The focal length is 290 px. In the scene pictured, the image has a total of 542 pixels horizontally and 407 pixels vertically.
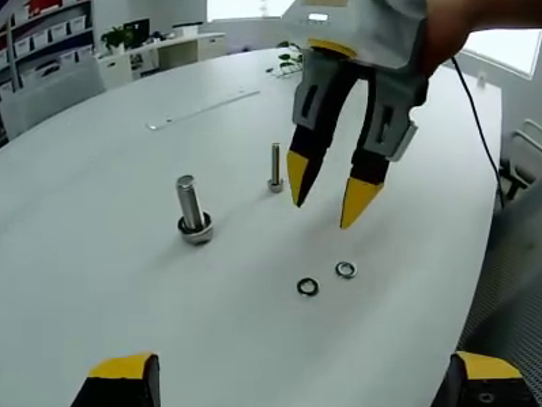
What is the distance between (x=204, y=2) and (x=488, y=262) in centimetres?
425.8

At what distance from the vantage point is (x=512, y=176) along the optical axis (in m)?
1.187

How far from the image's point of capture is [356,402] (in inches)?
6.12

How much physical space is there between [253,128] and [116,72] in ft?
8.135

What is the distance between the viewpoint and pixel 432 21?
0.149 metres

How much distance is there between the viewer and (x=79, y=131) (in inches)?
22.84

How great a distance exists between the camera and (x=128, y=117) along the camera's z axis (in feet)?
1.994

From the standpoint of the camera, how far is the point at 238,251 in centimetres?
27.3

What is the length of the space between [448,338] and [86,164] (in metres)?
0.573

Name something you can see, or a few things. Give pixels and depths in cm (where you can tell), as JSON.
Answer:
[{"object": "large upright bolt", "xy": [191, 207], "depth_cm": 26.0}, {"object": "thinner small bolt", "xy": [274, 165], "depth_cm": 33.0}, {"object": "darker ring", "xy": [308, 289]}, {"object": "silver washer", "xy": [347, 268], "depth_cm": 25.4}]

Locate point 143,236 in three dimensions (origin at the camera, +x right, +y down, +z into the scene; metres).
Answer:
(-0.139, 0.033, 0.291)

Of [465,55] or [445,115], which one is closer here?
[445,115]

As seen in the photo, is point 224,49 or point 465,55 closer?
point 465,55

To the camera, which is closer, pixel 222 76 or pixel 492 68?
pixel 222 76

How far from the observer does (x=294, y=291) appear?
9.24 inches

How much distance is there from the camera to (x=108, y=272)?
25.0 cm

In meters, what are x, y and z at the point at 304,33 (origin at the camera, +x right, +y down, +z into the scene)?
(0.015, -0.089, 0.131)

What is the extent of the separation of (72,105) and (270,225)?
3.115 ft
